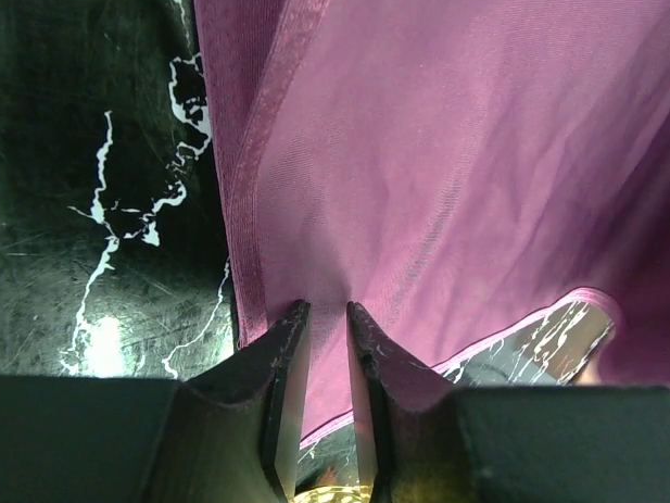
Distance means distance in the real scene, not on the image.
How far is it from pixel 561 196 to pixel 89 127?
0.672 ft

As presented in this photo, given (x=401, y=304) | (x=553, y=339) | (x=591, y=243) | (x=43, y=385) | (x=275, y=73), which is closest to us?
(x=43, y=385)

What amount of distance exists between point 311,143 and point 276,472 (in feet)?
0.258

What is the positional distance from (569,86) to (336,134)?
108 millimetres

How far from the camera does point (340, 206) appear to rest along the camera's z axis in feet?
0.433

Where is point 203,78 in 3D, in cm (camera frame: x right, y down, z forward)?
(-2.8, -3.7, 8.9)

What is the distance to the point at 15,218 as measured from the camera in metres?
0.084

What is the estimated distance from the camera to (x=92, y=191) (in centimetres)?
9.0

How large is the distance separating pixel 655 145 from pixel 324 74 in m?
0.215

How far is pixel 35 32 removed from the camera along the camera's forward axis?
2.76 inches

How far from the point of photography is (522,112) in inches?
6.24

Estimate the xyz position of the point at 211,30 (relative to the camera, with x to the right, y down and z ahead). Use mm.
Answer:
(-25, -44, 84)

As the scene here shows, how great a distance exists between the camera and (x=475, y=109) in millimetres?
144

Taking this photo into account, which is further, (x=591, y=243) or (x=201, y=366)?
(x=591, y=243)

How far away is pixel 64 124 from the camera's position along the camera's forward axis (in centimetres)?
8.0

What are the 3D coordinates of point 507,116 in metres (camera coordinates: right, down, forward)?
(0.063, -0.049, 0.155)

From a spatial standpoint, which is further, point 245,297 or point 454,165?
point 454,165

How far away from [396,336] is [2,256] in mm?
155

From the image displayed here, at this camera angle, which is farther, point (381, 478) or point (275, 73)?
point (275, 73)

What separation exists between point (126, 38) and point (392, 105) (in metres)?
0.072

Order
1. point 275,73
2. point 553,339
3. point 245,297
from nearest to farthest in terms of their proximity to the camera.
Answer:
point 275,73 < point 245,297 < point 553,339

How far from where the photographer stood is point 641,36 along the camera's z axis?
0.559 ft

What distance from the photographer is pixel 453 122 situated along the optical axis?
141 millimetres
